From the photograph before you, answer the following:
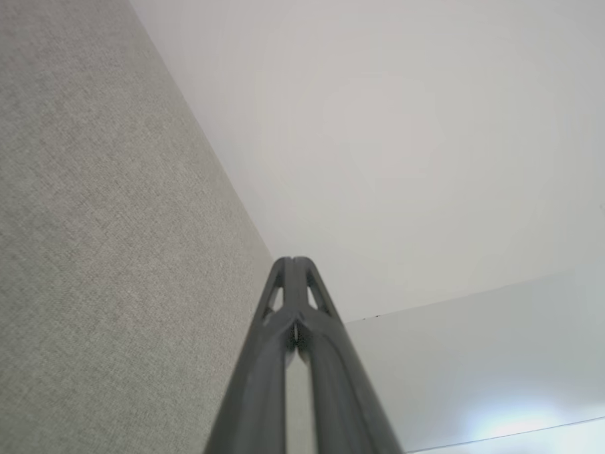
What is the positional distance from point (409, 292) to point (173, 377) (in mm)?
689

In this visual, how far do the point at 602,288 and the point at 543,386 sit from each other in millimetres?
437

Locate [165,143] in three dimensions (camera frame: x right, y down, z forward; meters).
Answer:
(-0.127, -0.078, 0.299)

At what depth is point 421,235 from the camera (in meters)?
0.704

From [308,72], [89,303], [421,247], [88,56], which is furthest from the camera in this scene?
[421,247]

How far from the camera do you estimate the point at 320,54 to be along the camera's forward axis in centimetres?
51.2

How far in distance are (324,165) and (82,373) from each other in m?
0.526

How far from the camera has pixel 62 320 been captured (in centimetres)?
16.1

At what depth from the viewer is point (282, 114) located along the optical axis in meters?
0.574

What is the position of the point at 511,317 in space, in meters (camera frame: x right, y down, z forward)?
(0.522, 0.226, 0.831)

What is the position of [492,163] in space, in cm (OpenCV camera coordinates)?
(33.9, -11.5, 58.7)

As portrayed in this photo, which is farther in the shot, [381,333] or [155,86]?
[381,333]

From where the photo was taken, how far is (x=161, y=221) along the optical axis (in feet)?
0.835

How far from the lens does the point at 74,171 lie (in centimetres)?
19.2

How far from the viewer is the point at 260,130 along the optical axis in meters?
0.595

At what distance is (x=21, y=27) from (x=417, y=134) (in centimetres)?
54.0

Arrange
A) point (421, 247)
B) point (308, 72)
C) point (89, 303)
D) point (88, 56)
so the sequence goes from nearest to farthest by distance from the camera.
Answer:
point (89, 303) → point (88, 56) → point (308, 72) → point (421, 247)

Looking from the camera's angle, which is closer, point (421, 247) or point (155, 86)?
point (155, 86)

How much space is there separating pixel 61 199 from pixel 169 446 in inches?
6.46

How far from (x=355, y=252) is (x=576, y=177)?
434 mm

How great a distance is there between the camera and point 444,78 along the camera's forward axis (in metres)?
0.513

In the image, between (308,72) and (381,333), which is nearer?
(308,72)

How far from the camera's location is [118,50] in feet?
0.900
